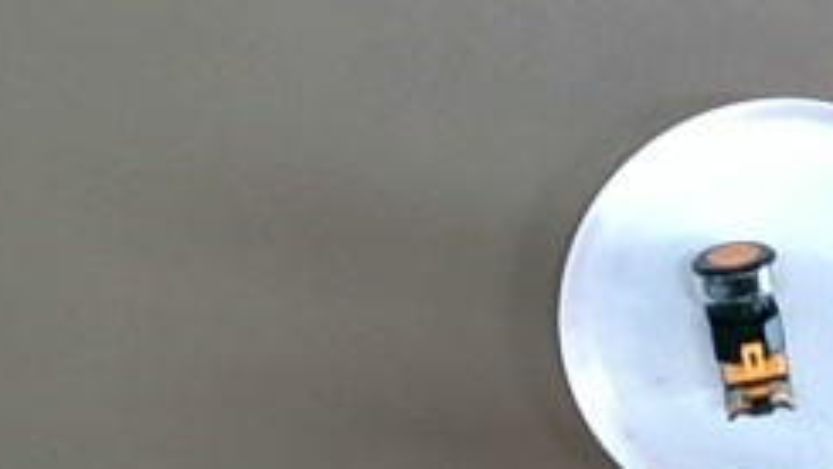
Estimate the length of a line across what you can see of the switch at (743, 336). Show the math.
True size ≈ 7.2 cm
Edge pixels: (731, 242), (754, 414)
Size in pixels = √((754 - 731)² + (414 - 242)²) = 174 px
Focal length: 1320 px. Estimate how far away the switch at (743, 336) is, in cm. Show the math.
Depth = focal length · true size / size in pixels = 1320 · 7.2 / 174 = 54.6 cm
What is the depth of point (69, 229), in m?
0.57
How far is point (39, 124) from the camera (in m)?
0.57
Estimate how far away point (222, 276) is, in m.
0.58
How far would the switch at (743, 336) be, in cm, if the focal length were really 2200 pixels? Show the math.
Depth = focal length · true size / size in pixels = 2200 · 7.2 / 174 = 91.0 cm
